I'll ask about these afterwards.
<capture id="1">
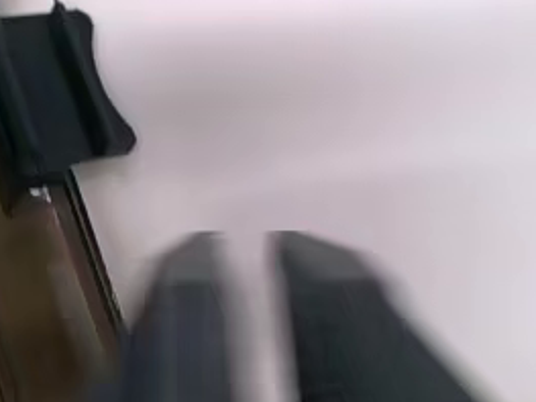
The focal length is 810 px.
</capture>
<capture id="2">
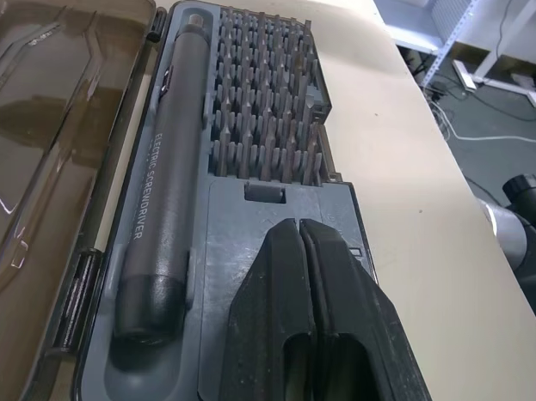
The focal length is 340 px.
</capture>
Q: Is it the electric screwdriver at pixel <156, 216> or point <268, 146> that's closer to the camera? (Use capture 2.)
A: The electric screwdriver at pixel <156, 216>
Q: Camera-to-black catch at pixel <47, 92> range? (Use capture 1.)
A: 15.8 centimetres
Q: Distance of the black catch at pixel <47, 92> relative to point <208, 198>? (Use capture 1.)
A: 3.9 centimetres
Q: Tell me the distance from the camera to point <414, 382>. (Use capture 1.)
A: 7.2 centimetres
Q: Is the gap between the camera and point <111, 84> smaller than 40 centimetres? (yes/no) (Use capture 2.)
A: Yes
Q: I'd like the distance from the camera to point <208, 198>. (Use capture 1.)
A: 16.5 centimetres
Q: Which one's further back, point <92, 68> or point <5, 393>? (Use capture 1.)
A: Point <92, 68>
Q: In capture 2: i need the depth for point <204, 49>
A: 15.2 centimetres
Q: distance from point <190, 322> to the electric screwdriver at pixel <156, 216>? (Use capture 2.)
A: 2.9 centimetres
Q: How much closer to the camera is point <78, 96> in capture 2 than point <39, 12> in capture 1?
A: 2.8 centimetres
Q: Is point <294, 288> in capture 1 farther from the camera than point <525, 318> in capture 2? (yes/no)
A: No
